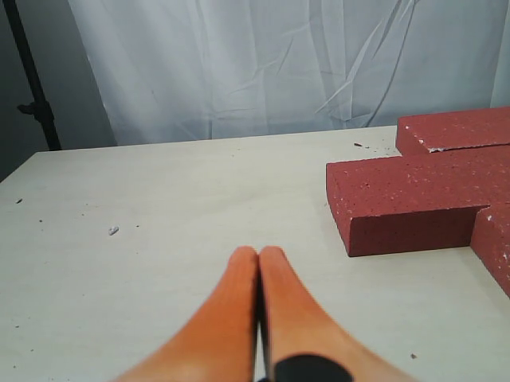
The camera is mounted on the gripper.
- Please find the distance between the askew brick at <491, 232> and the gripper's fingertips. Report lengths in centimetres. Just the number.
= 32.1
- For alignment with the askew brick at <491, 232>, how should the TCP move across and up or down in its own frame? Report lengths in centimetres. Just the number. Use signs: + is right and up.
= (21.3, -10.5)
